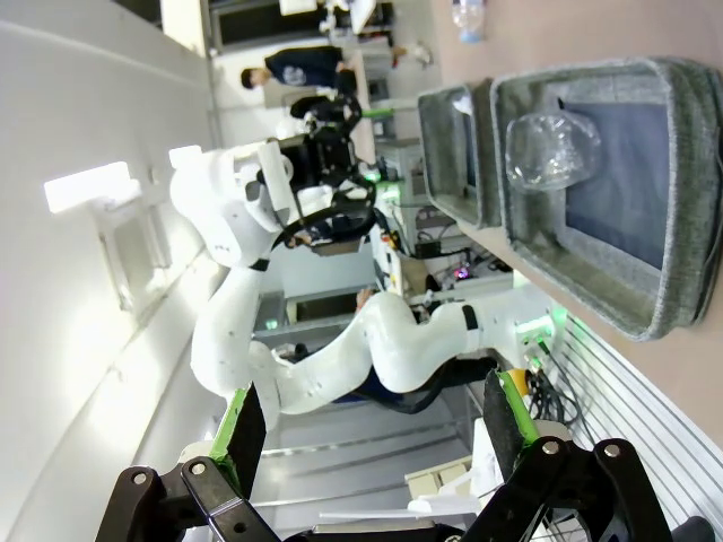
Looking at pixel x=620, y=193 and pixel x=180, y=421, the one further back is pixel x=180, y=421.
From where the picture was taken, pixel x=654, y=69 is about 0.6 feet away.
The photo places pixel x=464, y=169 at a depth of 2.6 feet.
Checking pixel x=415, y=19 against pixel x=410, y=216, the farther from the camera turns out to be pixel x=415, y=19.
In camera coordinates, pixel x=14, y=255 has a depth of 4.8 feet.
